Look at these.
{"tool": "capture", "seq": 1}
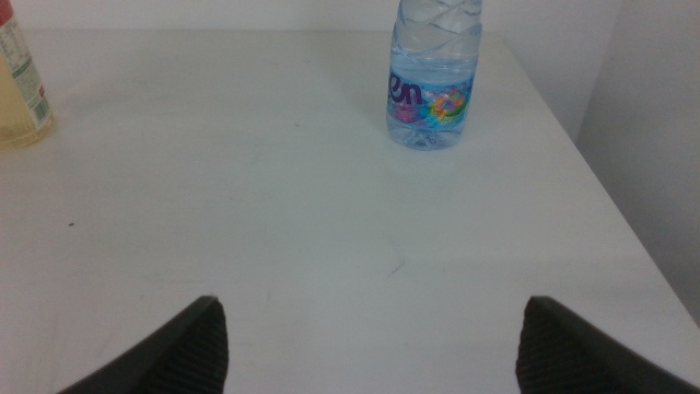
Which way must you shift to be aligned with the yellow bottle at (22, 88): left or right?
left
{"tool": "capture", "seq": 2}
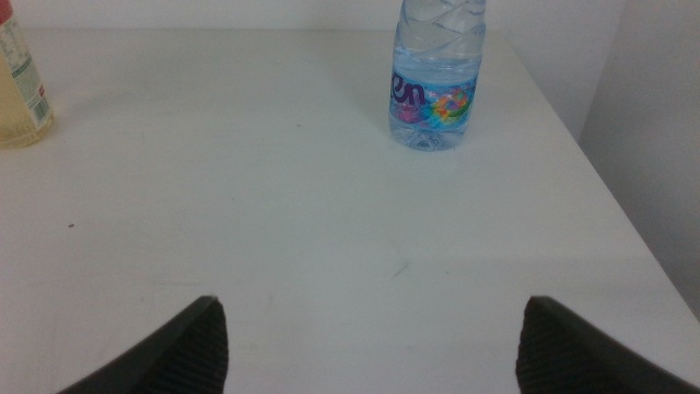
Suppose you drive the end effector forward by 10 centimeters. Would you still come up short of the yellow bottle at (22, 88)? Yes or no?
yes
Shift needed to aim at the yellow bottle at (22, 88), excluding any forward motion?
25.5 centimeters left; 1.7 centimeters up
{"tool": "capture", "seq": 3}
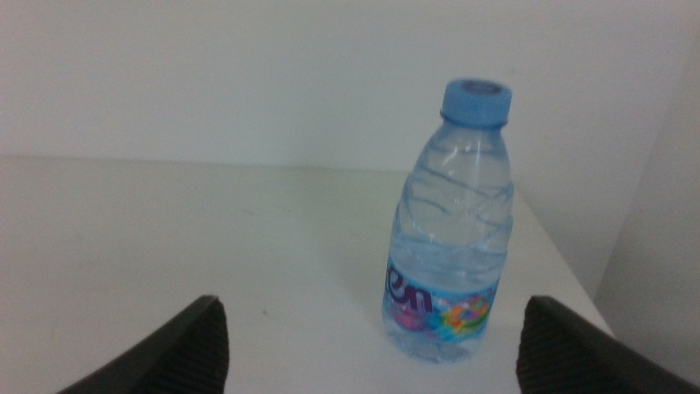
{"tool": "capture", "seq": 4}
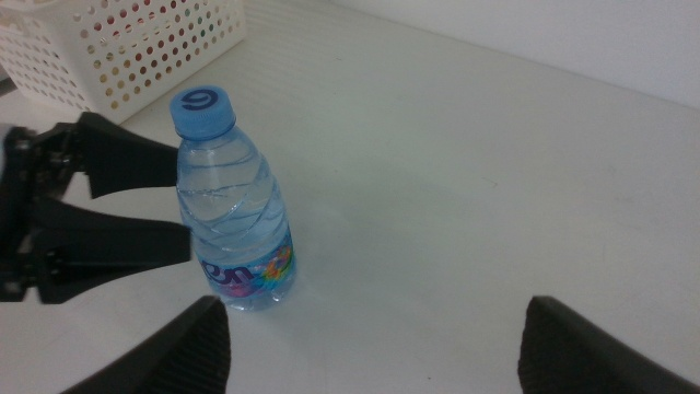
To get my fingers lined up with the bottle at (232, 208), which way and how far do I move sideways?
7.6 centimeters left
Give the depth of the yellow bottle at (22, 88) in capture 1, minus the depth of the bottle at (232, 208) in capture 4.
8.8 centimeters
